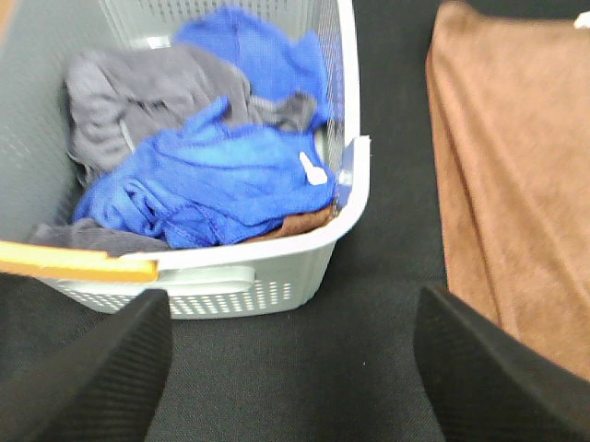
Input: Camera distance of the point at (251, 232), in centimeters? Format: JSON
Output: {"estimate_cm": 37.1}
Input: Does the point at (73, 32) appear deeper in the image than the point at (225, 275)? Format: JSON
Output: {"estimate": true}
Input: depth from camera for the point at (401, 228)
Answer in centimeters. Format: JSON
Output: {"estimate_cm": 46.9}
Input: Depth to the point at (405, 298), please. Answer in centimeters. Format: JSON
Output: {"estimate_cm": 43.4}
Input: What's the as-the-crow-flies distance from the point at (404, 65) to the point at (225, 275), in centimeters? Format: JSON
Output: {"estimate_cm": 40.7}
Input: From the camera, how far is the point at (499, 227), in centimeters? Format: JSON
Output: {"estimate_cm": 47.1}
